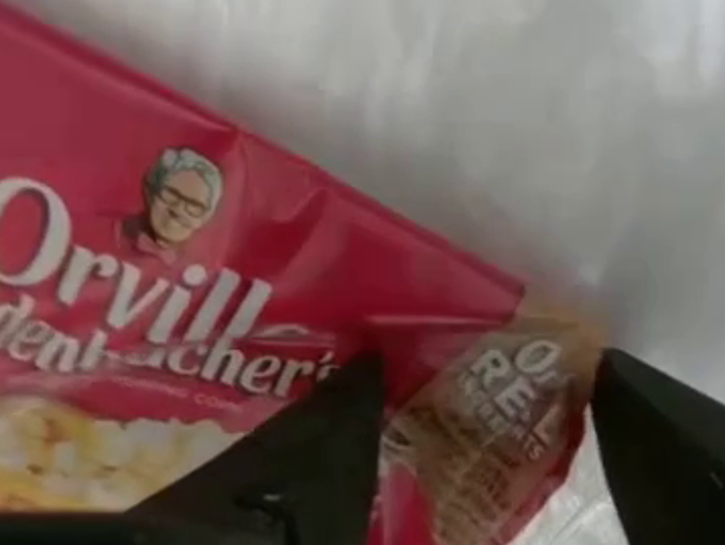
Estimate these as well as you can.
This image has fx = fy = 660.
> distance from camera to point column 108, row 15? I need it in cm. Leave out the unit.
10
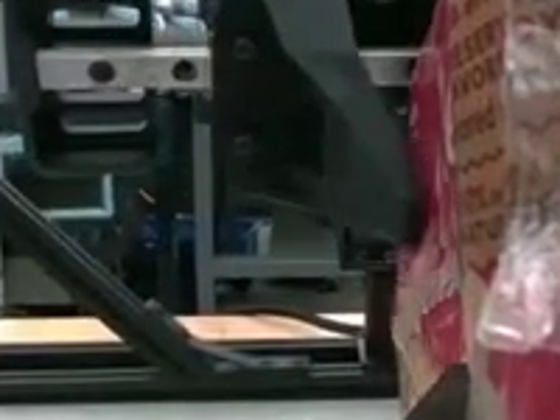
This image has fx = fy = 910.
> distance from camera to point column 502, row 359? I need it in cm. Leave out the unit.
6
